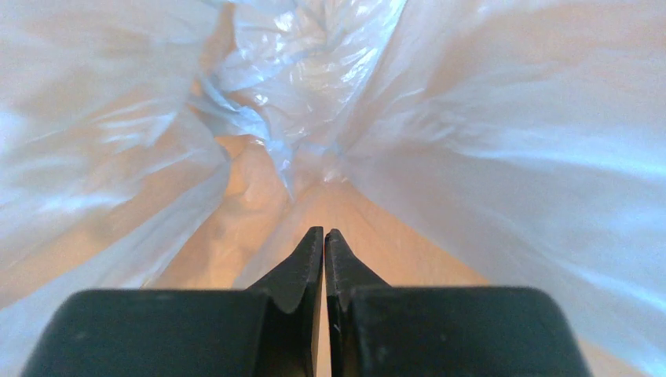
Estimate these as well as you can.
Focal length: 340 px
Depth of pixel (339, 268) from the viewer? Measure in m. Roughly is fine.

0.09 m.

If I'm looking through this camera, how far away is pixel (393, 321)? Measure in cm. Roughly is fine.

3 cm.

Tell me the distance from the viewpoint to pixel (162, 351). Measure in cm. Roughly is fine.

3 cm.

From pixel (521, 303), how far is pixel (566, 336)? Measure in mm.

4 mm.

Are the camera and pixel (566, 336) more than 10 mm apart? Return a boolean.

True

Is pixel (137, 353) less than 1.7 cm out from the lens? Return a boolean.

False

